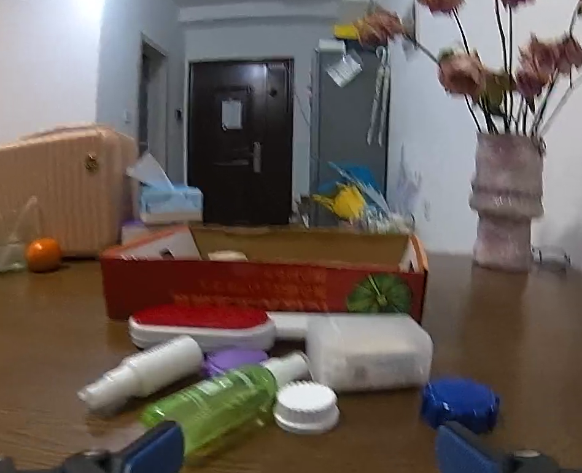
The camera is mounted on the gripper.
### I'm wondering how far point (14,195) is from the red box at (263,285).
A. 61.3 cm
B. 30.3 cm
A

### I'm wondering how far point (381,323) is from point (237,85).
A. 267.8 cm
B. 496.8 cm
B

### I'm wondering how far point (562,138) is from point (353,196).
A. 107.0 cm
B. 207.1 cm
B

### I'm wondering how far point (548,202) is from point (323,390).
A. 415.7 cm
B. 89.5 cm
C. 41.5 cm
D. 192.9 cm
B

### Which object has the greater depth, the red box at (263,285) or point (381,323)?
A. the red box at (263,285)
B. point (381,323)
A

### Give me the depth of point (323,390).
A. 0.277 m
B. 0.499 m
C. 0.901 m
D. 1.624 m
A

